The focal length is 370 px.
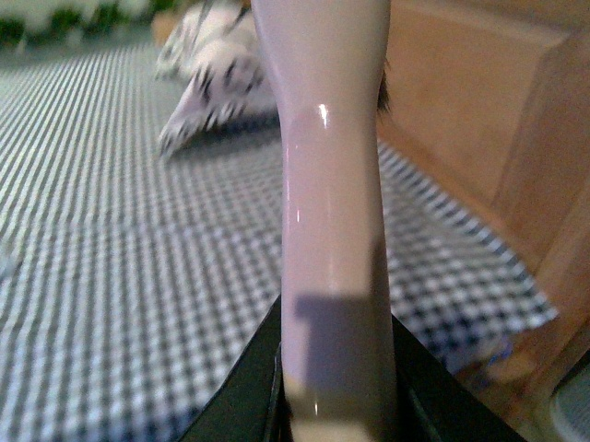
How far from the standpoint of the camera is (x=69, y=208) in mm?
635

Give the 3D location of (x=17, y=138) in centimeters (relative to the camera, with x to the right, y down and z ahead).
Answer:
(-66.7, -20.9, 87.5)

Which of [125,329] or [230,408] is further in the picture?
[125,329]

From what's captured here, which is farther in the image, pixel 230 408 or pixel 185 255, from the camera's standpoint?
pixel 185 255

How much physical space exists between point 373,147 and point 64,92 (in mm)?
1310

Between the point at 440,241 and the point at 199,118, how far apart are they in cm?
50.8

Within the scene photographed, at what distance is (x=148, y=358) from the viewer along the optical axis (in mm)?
403

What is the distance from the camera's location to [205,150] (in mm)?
753

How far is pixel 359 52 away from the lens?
9.6 centimetres

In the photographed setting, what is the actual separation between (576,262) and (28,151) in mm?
1026

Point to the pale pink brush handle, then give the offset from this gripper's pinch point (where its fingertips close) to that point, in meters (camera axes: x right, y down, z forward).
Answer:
(327, 184), offset (0.000, -0.032, -0.017)

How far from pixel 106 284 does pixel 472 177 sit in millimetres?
532

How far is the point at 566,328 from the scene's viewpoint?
44.0 centimetres

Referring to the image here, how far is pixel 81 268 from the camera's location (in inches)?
20.38

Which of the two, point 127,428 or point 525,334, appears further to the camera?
point 525,334

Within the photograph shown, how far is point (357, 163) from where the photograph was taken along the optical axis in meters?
0.086

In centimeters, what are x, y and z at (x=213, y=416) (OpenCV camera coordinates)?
(-1.4, 3.2, 6.1)

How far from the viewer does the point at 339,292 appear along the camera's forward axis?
7.4 cm
